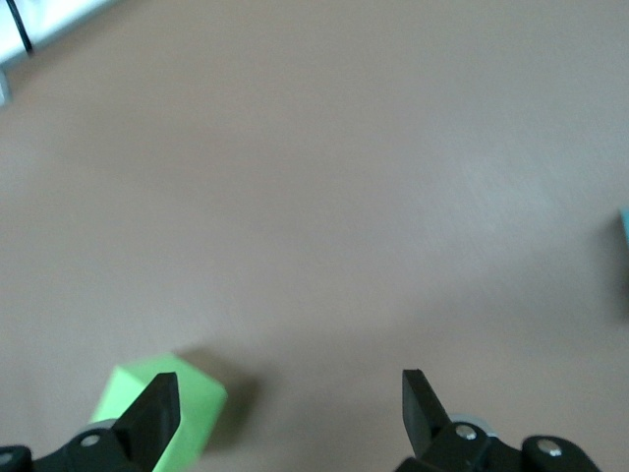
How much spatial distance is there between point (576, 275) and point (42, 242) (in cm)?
44.7

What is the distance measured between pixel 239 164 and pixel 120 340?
0.184 m

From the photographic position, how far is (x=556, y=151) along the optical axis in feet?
0.879

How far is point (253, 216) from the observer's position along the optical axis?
1.024 feet

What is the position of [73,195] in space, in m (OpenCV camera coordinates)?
(-0.228, -0.040, 0.353)

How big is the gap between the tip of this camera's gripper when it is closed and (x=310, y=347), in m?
0.129

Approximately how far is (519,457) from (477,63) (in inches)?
10.84

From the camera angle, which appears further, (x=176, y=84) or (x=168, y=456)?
(x=176, y=84)

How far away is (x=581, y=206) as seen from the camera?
261 mm

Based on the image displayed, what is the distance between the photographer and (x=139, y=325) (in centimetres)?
32.4

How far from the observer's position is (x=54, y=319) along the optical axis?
0.343m

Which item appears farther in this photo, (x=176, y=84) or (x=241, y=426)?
(x=176, y=84)

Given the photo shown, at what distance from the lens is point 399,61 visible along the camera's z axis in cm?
30.0

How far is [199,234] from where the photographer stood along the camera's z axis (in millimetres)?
321

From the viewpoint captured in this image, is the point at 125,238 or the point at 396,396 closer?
the point at 396,396

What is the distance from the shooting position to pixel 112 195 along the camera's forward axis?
34.4cm

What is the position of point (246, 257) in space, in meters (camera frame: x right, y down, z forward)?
(-0.057, 0.016, 0.310)

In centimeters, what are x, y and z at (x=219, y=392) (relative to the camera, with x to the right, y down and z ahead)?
(-7.6, 12.1, 29.5)

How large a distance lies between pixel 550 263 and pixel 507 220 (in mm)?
40

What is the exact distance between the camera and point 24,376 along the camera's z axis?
344 millimetres

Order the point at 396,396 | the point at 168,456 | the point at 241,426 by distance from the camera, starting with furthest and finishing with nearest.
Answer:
the point at 241,426
the point at 396,396
the point at 168,456

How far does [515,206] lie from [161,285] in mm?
286

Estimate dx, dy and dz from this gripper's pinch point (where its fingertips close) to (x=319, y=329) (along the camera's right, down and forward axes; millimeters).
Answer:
(13, 11, 127)

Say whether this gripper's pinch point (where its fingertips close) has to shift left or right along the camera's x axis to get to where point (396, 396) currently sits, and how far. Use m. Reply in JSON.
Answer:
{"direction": "right", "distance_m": 0.068}

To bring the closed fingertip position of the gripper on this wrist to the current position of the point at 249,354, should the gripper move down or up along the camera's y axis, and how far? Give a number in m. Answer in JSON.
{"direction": "down", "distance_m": 0.033}

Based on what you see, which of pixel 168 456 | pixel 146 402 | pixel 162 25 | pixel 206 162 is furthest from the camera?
pixel 162 25

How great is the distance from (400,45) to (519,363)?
253 millimetres
